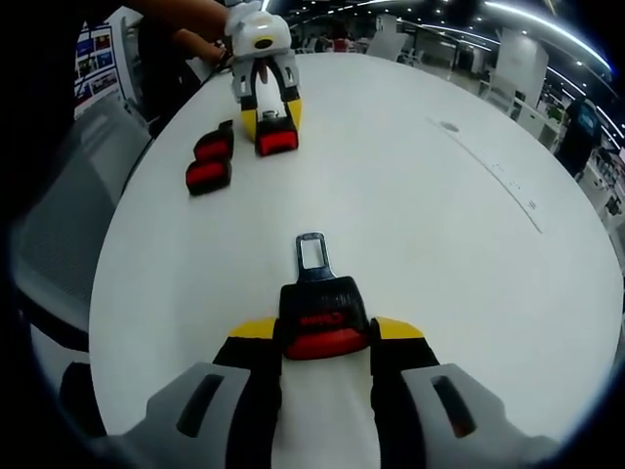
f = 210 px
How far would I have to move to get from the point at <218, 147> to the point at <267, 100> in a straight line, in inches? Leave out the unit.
10.4

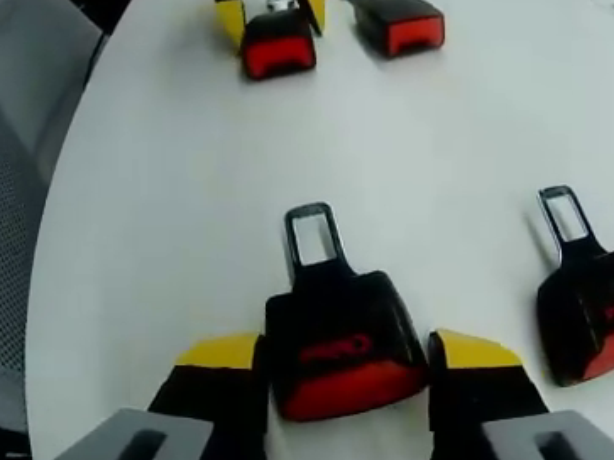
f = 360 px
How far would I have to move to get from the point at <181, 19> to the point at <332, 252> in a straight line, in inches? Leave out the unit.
14.9

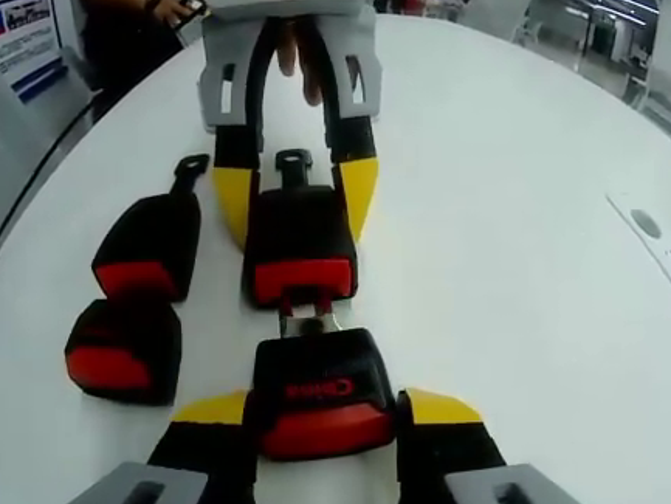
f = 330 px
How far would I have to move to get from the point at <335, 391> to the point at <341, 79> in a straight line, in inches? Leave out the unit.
5.9

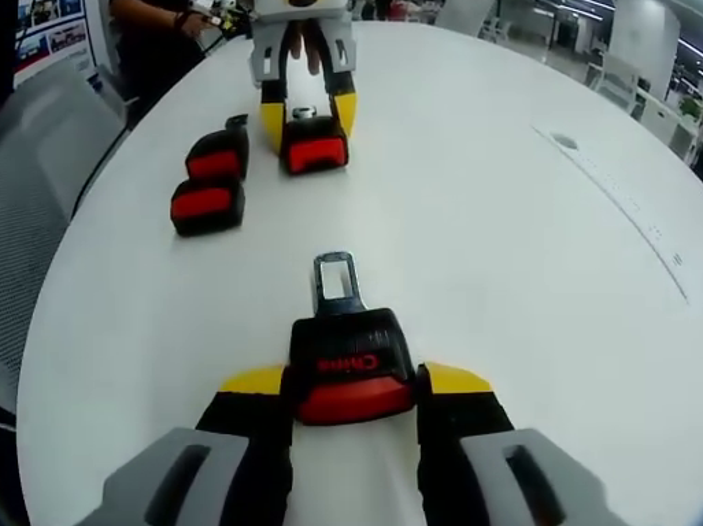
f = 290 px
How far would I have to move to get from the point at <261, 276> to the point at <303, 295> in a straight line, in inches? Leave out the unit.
1.1

